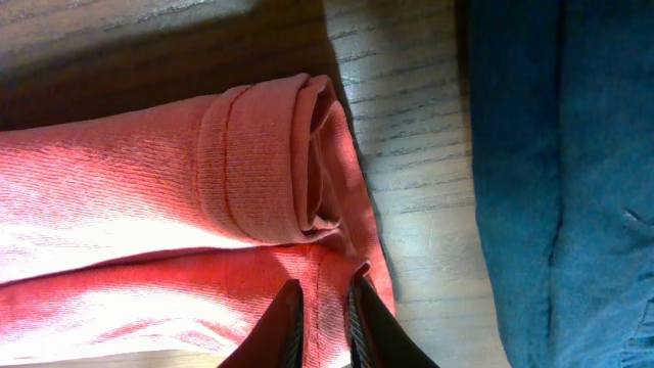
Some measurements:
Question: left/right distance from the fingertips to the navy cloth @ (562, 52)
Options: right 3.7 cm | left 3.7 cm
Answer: right 3.7 cm

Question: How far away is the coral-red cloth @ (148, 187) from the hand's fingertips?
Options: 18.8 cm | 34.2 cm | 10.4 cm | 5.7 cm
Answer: 5.7 cm

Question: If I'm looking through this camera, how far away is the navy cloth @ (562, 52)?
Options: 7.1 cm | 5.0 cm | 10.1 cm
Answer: 5.0 cm

